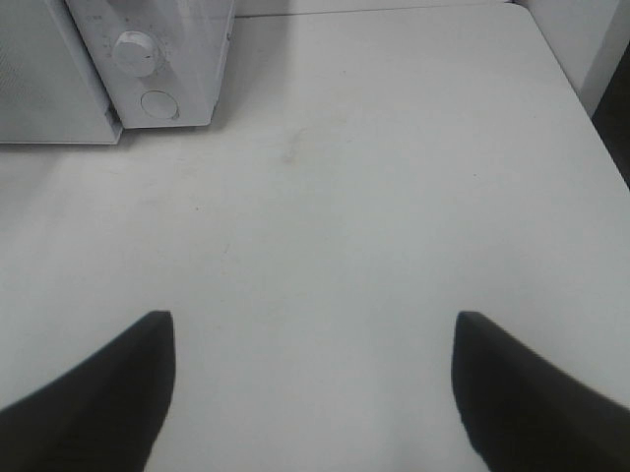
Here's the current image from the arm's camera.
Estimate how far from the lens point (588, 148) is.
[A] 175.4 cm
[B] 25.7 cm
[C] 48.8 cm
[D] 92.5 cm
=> C
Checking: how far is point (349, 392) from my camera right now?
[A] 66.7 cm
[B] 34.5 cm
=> B
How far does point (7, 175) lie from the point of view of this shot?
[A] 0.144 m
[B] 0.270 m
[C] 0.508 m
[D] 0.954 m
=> C
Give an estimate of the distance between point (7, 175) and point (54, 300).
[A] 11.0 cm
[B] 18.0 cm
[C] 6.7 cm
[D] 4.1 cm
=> B
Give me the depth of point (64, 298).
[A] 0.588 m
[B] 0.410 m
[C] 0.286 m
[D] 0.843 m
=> B
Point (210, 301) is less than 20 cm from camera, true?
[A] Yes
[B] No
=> B
